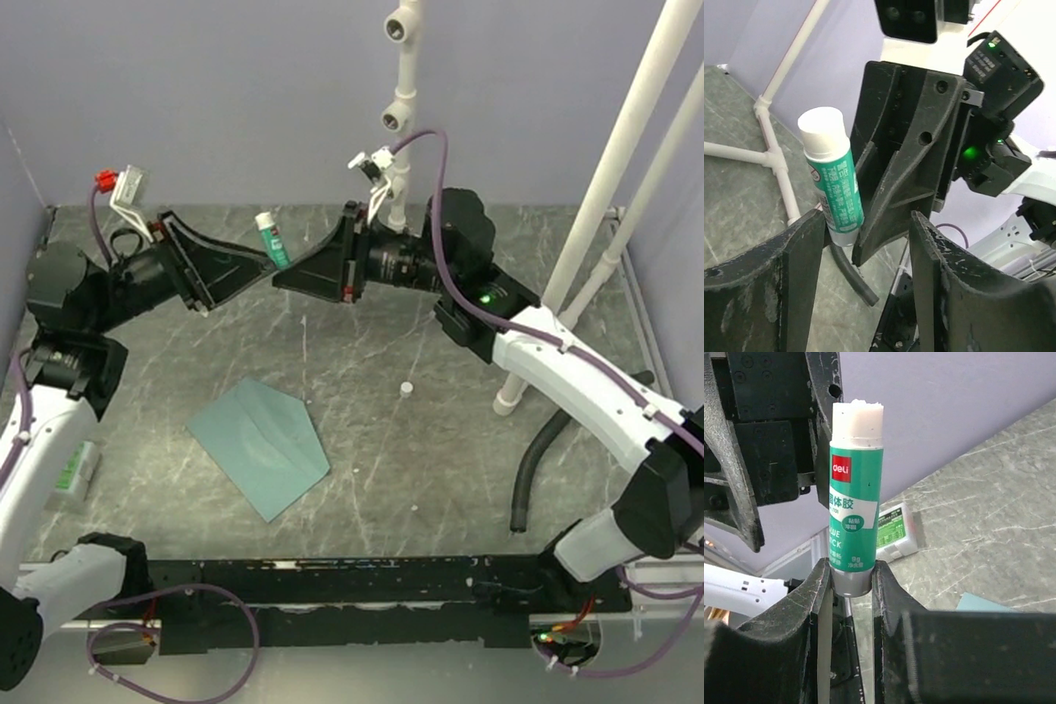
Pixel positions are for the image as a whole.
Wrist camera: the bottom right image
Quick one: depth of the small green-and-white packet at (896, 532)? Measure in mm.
625
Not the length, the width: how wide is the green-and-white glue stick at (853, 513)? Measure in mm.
19
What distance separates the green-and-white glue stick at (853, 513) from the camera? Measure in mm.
117
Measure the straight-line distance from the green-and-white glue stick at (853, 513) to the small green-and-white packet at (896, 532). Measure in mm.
511
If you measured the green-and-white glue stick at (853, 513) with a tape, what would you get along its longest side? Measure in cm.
7.4
